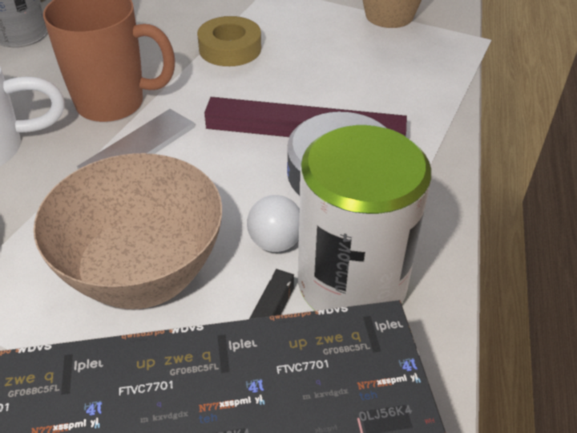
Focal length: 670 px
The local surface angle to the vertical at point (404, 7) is 14 deg.
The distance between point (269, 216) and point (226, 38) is 288 mm.
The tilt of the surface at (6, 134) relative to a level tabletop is 86 deg.
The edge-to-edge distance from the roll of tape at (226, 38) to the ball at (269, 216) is 210 mm.
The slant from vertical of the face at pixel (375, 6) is 14 deg.
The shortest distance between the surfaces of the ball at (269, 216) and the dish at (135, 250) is 23 mm.
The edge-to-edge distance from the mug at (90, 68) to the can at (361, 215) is 204 mm.
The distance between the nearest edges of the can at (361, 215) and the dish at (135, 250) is 50 mm.
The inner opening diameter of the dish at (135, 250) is 117 mm.
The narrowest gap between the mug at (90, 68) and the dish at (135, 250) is 105 mm.
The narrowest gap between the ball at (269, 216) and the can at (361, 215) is 8 mm.
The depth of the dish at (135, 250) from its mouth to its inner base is 45 mm.
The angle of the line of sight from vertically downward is 44 deg.
